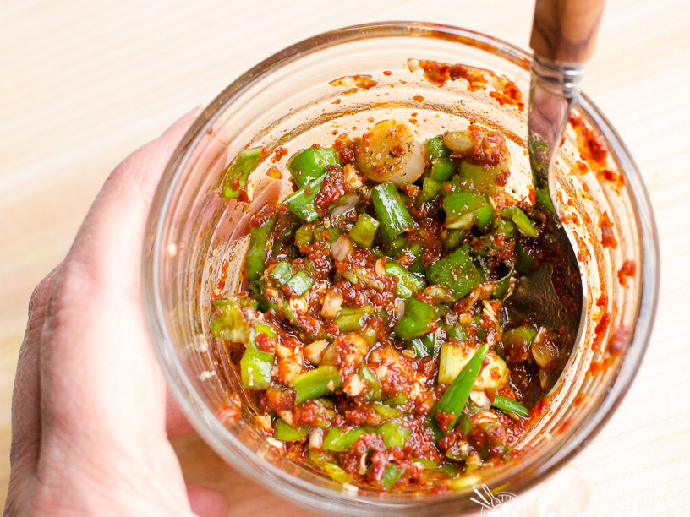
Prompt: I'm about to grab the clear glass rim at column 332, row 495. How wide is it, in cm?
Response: 10.1 cm

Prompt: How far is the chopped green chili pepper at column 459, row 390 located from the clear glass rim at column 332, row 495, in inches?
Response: roughly 1.4 in

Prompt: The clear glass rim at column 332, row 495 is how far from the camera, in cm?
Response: The clear glass rim at column 332, row 495 sits about 17.3 cm away.

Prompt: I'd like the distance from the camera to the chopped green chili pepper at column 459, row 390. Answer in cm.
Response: I'd estimate 19.0 cm.

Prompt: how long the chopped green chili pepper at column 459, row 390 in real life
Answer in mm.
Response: It measures roughly 22 mm.

